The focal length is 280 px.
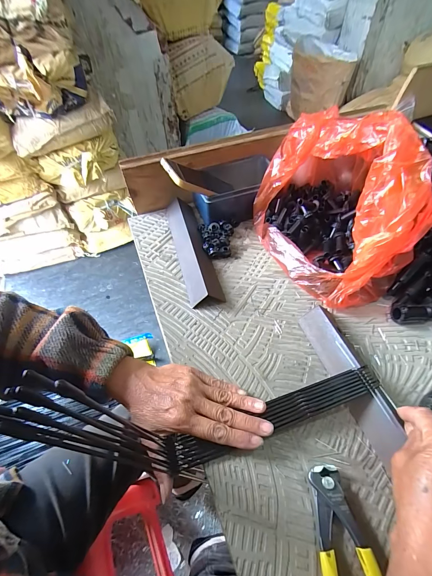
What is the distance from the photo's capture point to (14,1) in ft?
3.650

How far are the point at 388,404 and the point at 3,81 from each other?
1.607 metres

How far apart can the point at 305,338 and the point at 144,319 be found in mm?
1120

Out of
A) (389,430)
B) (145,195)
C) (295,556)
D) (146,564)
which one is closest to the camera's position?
(295,556)

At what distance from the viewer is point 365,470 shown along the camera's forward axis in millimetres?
267

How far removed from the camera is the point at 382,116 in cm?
36.7

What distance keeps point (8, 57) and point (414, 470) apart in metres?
1.645

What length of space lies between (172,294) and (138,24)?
6.365ft

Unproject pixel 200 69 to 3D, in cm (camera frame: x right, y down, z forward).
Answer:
(-10.8, -141.2, 197.0)

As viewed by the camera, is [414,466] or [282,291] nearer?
[414,466]

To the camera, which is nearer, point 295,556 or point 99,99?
point 295,556

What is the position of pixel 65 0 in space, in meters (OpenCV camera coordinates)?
(-0.681, -1.283, 1.363)

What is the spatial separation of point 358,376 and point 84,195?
160.2 cm

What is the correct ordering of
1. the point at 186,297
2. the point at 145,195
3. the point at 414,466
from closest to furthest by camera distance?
the point at 414,466 < the point at 186,297 < the point at 145,195

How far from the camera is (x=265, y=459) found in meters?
0.274

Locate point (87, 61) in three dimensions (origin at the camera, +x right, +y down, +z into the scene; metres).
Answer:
(-0.660, -1.147, 1.530)

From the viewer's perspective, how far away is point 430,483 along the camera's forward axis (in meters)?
0.187

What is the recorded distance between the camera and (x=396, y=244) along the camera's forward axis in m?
0.362

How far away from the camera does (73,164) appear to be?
4.658 feet

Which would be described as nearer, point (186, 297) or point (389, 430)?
point (389, 430)

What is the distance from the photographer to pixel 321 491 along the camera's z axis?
24.6cm

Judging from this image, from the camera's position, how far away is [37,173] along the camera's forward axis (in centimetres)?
140.4

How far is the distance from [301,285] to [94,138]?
1.411 metres
